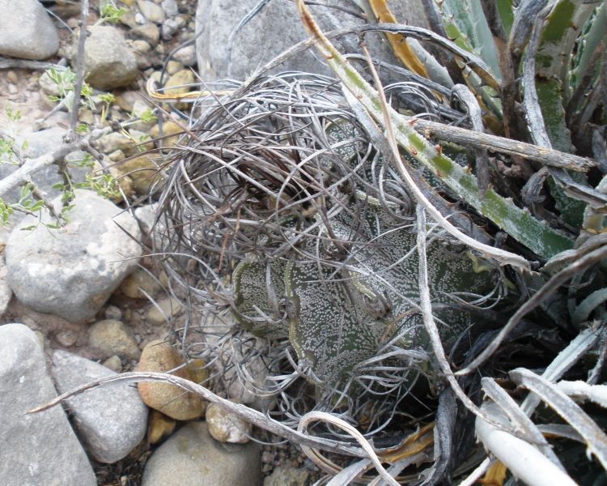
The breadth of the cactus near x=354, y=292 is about 13.6 centimeters.
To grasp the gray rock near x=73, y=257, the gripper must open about 8.5 centimeters.
